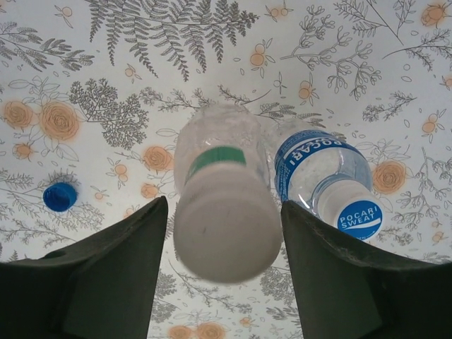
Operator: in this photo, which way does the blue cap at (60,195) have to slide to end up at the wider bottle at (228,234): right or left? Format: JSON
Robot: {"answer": "right"}
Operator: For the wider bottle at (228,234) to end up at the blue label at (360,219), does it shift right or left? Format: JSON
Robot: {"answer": "right"}
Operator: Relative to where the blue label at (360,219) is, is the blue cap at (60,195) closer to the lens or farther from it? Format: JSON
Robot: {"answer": "farther"}
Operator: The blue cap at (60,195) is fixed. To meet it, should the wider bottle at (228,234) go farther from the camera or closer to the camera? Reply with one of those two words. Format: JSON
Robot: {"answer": "farther"}
